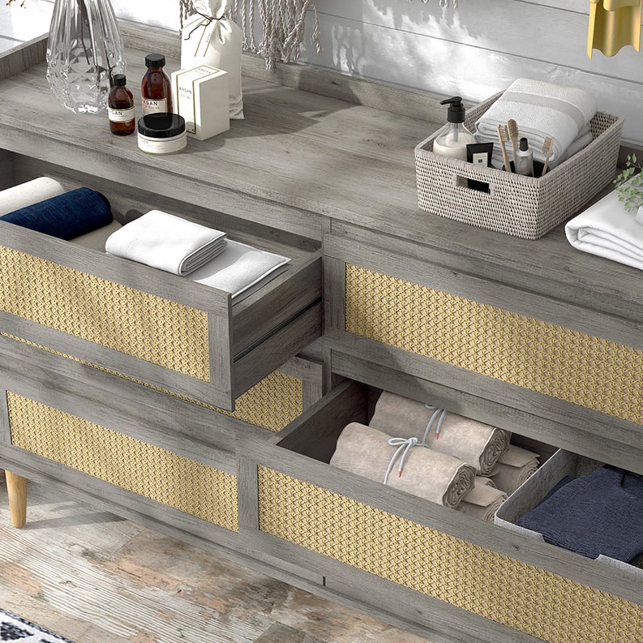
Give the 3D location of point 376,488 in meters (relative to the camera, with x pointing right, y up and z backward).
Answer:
(0.08, -0.24, -2.17)

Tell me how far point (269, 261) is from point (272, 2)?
0.53 m

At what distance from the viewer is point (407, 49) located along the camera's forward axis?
2.55m

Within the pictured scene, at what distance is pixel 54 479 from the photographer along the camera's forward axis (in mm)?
2746

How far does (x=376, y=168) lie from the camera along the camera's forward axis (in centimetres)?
239

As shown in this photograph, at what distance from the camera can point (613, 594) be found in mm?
2028

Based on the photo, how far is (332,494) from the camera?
2216 mm

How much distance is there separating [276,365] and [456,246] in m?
0.35

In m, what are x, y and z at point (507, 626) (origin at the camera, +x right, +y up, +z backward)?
(0.27, -0.44, -2.19)

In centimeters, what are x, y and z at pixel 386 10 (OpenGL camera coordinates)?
(11, 52, -254)

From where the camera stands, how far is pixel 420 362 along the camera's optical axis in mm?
2306

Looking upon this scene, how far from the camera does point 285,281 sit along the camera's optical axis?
7.38 feet

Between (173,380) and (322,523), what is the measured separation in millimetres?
309

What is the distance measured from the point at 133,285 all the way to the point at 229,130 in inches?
15.7

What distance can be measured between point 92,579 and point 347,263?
2.93 feet

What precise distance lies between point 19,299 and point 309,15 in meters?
0.70

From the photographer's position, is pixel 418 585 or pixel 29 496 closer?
pixel 418 585

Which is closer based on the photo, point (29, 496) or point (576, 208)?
point (576, 208)

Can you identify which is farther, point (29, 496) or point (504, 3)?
point (29, 496)

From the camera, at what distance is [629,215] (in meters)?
2.14

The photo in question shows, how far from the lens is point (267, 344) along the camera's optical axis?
7.43ft
